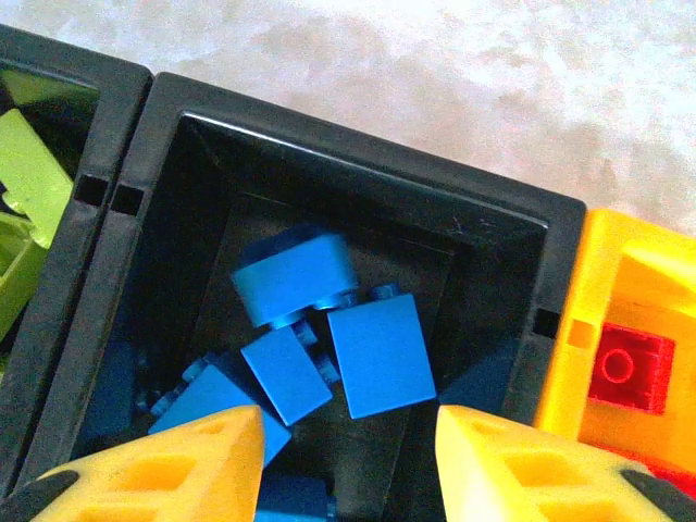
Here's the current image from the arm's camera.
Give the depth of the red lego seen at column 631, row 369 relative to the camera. Around 6.7 in
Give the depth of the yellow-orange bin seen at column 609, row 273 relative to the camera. Around 4.5 in
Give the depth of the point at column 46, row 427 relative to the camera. Around 4.0 in
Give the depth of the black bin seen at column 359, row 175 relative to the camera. Around 4.6 in
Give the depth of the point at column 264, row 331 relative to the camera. Around 7.1 in
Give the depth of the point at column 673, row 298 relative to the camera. Around 6.0 in
